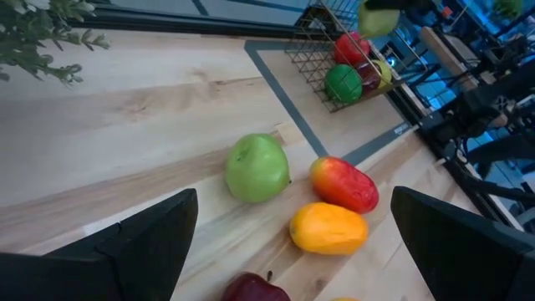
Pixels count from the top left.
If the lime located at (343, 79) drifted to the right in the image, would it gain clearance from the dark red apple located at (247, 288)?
Yes.
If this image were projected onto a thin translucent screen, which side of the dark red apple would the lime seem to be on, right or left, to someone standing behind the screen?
Left.
